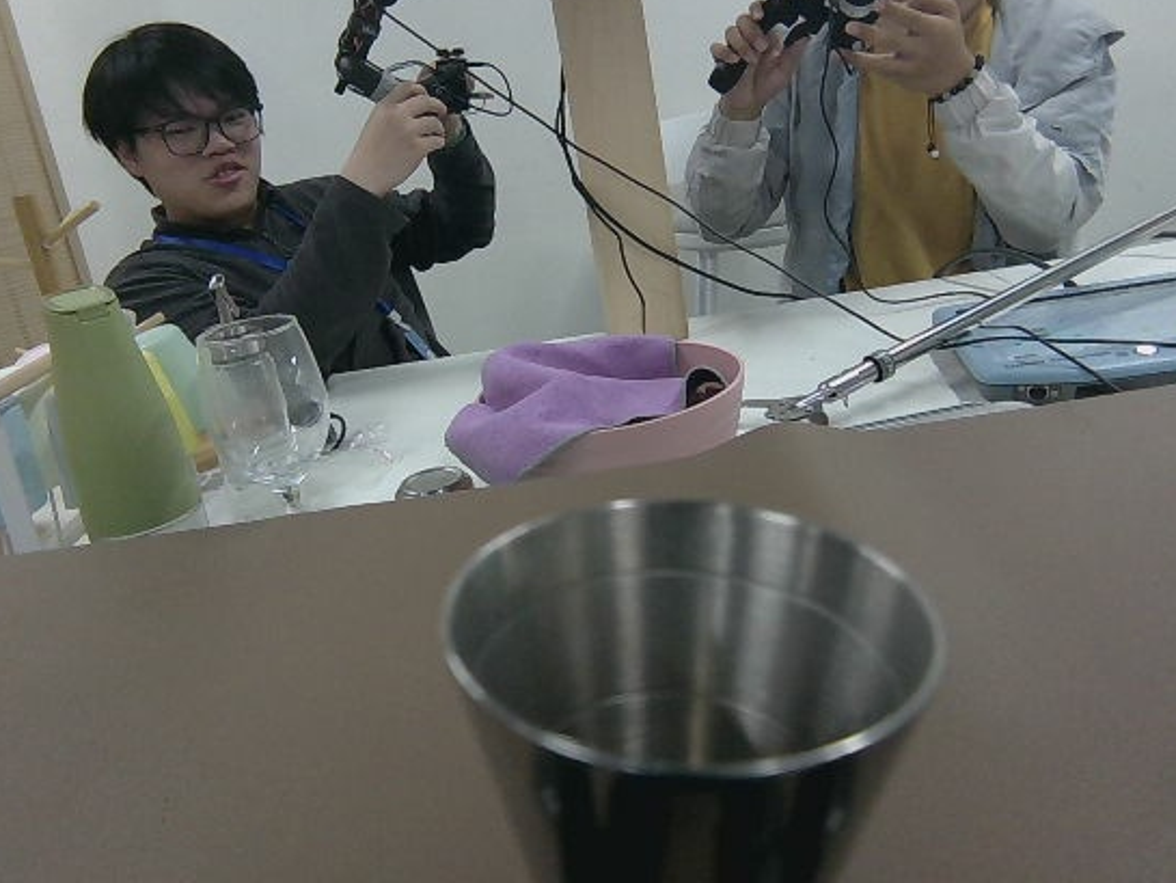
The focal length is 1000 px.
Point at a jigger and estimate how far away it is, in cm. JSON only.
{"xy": [698, 678], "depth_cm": 22.6}
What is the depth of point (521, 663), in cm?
21.5
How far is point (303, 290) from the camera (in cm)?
111.0
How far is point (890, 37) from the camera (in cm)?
105.4
